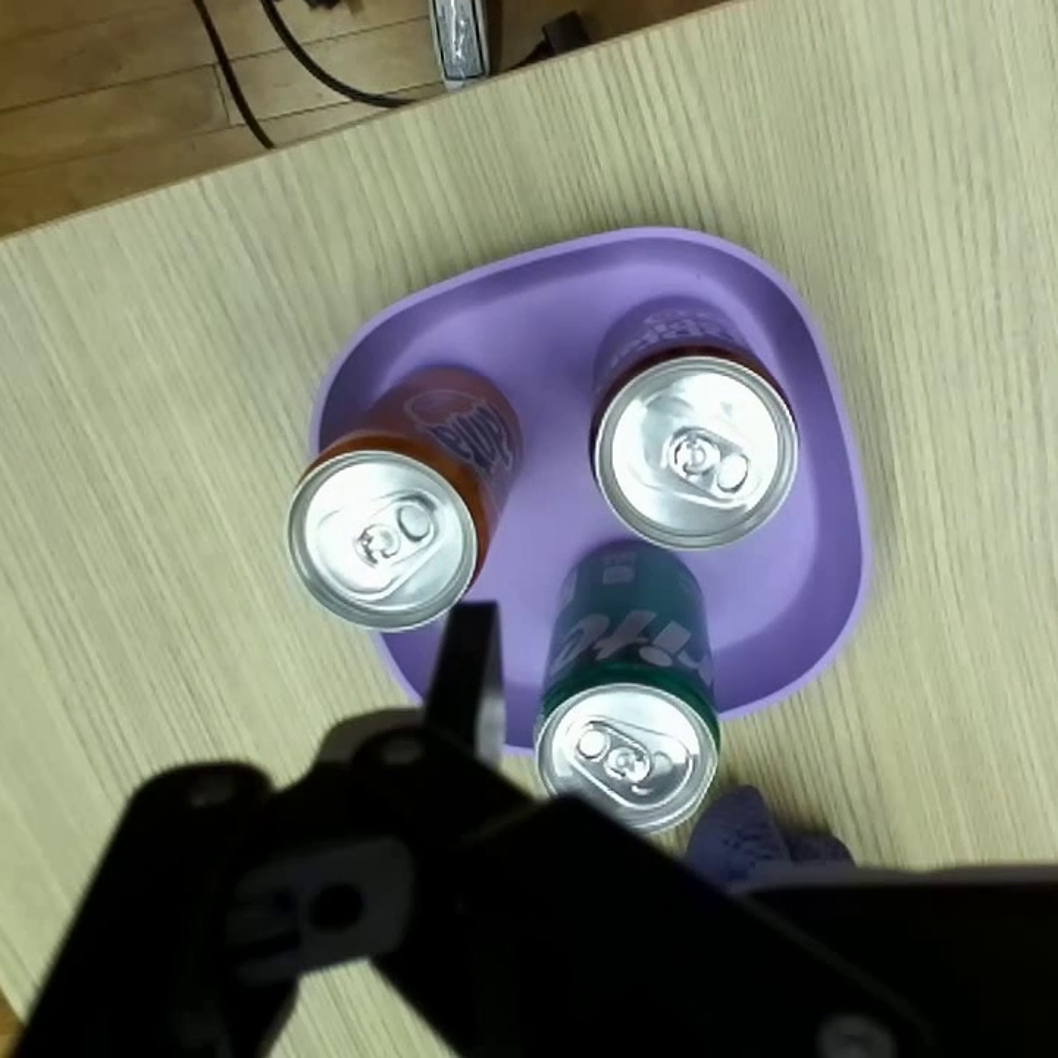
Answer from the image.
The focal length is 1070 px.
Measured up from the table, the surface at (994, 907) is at 31 centimetres.
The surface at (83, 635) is 0 centimetres above the table.
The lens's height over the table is 38 centimetres.
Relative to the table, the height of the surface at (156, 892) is 31 centimetres.
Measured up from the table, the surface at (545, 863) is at 31 centimetres.
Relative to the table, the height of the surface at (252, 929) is 31 centimetres.
